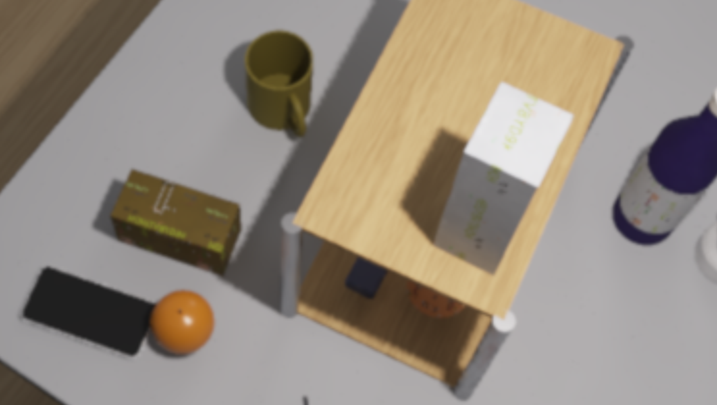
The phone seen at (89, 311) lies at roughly 1.35 metres from the camera.
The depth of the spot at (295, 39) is 1.40 metres.
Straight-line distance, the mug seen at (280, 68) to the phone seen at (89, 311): 0.38 metres.
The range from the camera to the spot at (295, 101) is 1.38 metres.
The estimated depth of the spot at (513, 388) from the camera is 1.35 metres.
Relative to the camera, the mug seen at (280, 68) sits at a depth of 1.48 metres.
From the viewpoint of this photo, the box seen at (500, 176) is 0.95 metres away.
